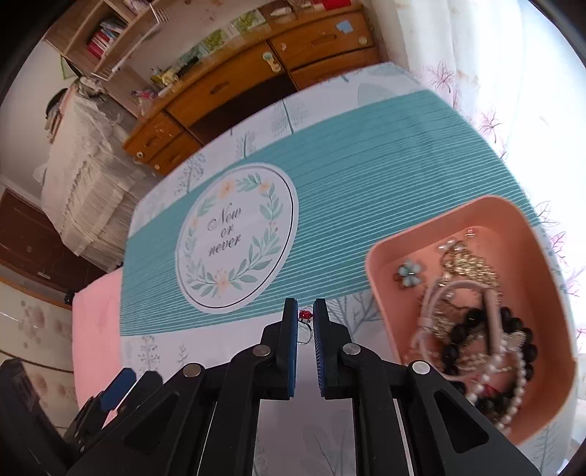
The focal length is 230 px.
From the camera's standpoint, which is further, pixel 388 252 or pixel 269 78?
pixel 269 78

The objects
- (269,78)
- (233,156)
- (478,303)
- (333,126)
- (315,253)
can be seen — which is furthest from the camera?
(269,78)

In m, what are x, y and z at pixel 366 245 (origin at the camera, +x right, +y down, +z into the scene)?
(0.057, -0.006, 0.195)

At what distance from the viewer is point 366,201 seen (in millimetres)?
209

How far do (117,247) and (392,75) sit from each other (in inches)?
76.24

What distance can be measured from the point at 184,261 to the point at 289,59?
2.468ft

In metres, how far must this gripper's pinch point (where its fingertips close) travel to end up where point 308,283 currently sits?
0.08

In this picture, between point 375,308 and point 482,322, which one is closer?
point 482,322

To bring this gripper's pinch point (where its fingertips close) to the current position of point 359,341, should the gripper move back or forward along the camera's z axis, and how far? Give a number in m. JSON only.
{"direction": "forward", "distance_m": 0.040}

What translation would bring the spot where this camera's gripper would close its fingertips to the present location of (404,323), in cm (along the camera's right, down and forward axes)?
(7.9, 1.9, 2.7)

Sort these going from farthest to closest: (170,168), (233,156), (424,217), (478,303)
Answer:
1. (170,168)
2. (233,156)
3. (424,217)
4. (478,303)

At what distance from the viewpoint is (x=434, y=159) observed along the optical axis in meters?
0.19

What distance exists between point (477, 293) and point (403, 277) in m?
0.07

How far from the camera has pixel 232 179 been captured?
1.011 ft

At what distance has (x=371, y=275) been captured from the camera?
0.452ft

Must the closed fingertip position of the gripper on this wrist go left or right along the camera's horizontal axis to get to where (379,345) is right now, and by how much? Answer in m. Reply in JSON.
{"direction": "right", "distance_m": 0.061}

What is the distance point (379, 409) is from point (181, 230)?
35.7cm

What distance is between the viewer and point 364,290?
0.597ft

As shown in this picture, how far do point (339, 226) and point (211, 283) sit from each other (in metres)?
0.17

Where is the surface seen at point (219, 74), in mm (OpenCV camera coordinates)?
(-299, -647, 583)

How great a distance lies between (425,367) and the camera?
2.50 inches

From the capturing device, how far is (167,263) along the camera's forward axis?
31.3 centimetres

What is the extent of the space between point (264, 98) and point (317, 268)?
0.82 metres

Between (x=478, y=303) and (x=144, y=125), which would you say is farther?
(x=144, y=125)

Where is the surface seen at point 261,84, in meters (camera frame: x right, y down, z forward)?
(-0.154, -0.630, 0.662)

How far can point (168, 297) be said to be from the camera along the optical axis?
0.29 m

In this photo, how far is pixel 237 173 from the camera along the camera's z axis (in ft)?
1.01
